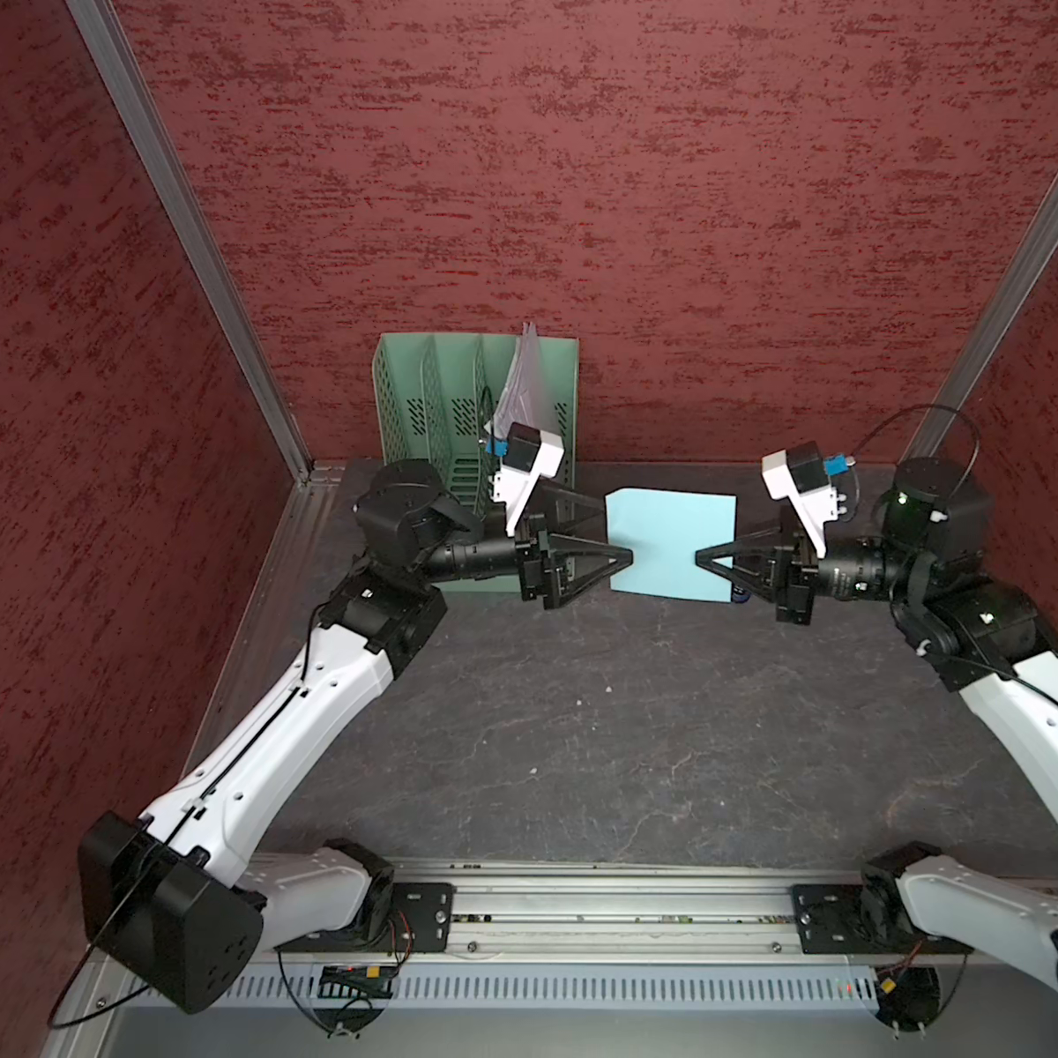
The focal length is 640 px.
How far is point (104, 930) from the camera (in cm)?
41.2
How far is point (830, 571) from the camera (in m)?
0.542
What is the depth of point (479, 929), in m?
0.753
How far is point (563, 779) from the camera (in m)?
0.863
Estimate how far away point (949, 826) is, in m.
0.829
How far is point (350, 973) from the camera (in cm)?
73.0
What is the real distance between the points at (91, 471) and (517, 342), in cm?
57.5
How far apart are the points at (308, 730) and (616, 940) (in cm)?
50.1
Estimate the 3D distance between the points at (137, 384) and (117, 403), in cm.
5.1
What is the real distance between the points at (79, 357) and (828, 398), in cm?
110.0
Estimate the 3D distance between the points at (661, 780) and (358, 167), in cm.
91.5
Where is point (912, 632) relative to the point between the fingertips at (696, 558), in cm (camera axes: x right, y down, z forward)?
15.2, 5.3, -9.4
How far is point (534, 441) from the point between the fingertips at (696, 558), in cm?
18.9
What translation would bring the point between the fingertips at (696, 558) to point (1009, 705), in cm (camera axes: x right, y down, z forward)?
19.3, 9.5, -14.7
